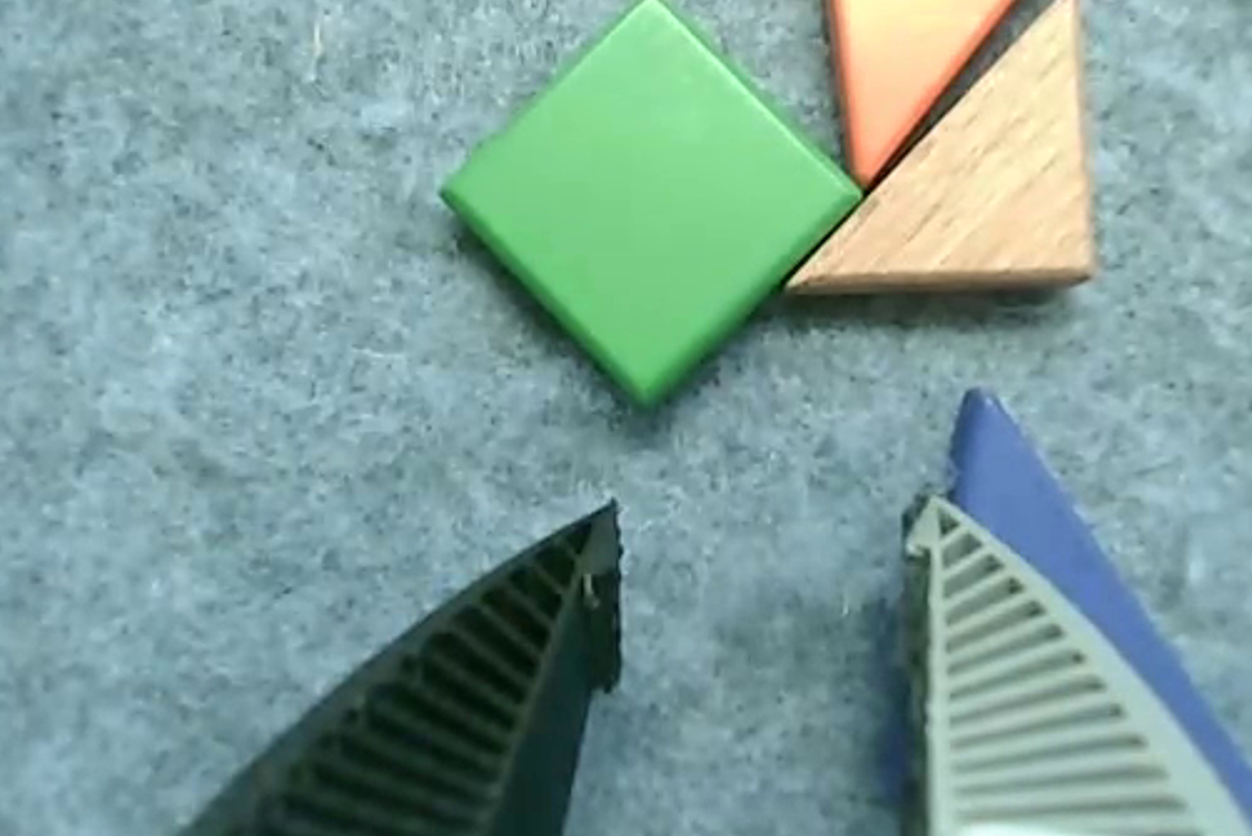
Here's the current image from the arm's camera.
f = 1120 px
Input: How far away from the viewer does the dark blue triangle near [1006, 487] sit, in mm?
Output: Depth: 124 mm.
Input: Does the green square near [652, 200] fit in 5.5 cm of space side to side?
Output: yep
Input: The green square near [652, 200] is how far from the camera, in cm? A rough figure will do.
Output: Maybe 13 cm.
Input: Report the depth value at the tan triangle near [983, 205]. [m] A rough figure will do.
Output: It's roughly 0.13 m from the lens.
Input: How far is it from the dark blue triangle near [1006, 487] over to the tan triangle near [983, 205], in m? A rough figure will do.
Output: It's about 0.03 m.
